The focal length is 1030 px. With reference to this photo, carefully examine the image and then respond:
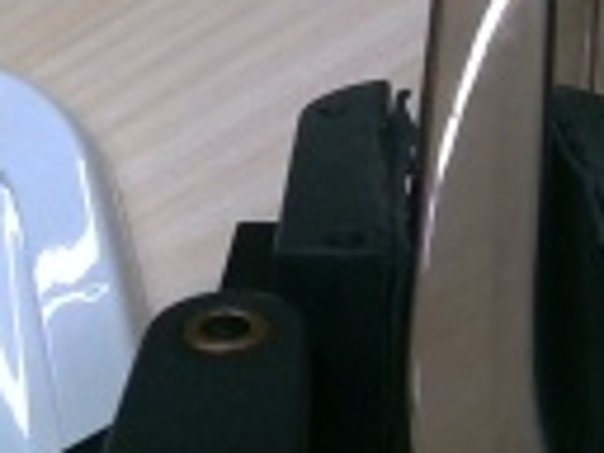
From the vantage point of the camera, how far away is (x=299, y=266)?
0.077m

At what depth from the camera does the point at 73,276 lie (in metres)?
0.208

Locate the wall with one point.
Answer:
(488, 266)

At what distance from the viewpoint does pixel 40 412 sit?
0.664ft

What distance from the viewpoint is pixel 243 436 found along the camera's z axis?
6.3 cm

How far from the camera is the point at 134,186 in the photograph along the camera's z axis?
226mm

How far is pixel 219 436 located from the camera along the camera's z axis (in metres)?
0.063

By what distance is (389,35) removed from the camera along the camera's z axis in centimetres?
23.6
